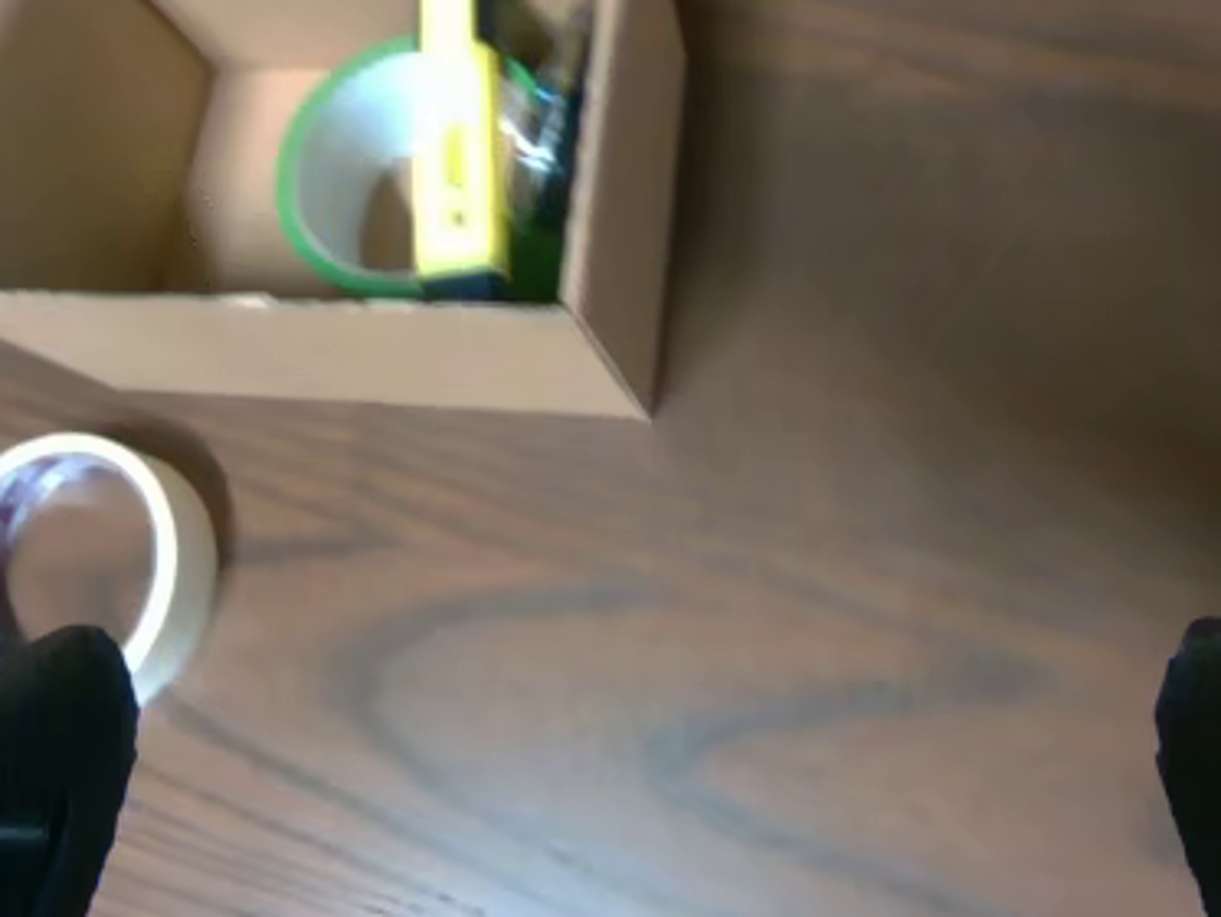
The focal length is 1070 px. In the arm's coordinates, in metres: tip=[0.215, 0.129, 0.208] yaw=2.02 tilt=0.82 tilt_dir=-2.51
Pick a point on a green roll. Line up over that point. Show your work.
Green roll: pixel (345, 181)
Spot straight below the gripper: (788, 733)
Error right in the picture: about -0.142 m
Error up in the picture: about 0.174 m
Picture right, in the arm's axes = (cos(yaw), sin(yaw)) = (cos(2.02), sin(2.02)) = (-0.434, 0.901)
Picture up, in the arm's axes = (-sin(yaw), cos(yaw)) = (-0.901, -0.434)
Move = error right * picture right + error up * picture up = -0.142 * (-0.434, 0.901) + 0.174 * (-0.901, -0.434) = (-0.095, -0.203) m
New position = tip + move = (0.215, 0.129) + (-0.095, -0.203) = (0.120, -0.074) m
Length of the move = sqrt((-0.095)^2 + (-0.203)^2) = 0.224 m
Already lined up (within 0.02 m)? 0.224 >= 0.02, so no
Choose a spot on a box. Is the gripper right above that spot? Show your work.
Box: pixel (620, 132)
Spot straight below the gripper: (788, 733)
Error right in the picture: about -0.033 m
Error up in the picture: about 0.148 m
Picture right, in the arm's axes = (cos(yaw), sin(yaw)) = (cos(2.02), sin(2.02)) = (-0.434, 0.901)
Picture up, in the arm's axes = (-sin(yaw), cos(yaw)) = (-0.901, -0.434)
Move = error right * picture right + error up * picture up = -0.033 * (-0.434, 0.901) + 0.148 * (-0.901, -0.434) = (-0.119, -0.094) m
New position = tip + move = (0.215, 0.129) + (-0.119, -0.094) = (0.096, 0.035) m
Length of the move = sqrt((-0.119)^2 + (-0.094)^2) = 0.152 m
Lined up (within 0.02 m)? 0.152 >= 0.02, so no
